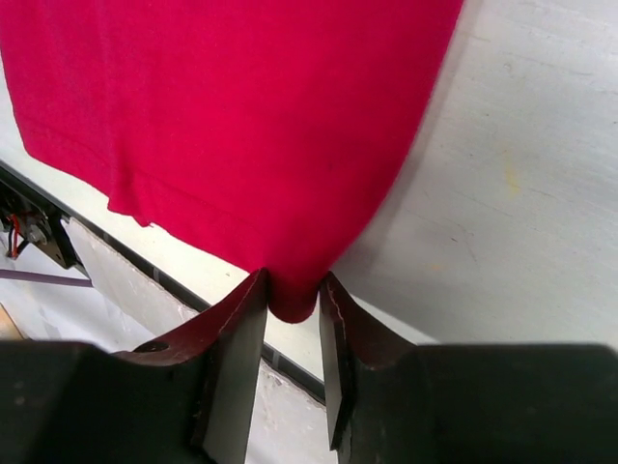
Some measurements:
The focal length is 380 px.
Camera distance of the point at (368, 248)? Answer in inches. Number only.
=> 5.2
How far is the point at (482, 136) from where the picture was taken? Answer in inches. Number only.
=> 3.7
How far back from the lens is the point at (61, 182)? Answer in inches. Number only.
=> 10.0
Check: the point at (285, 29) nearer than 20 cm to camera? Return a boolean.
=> True
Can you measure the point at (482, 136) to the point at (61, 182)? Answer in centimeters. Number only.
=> 26.6
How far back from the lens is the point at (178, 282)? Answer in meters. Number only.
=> 0.232
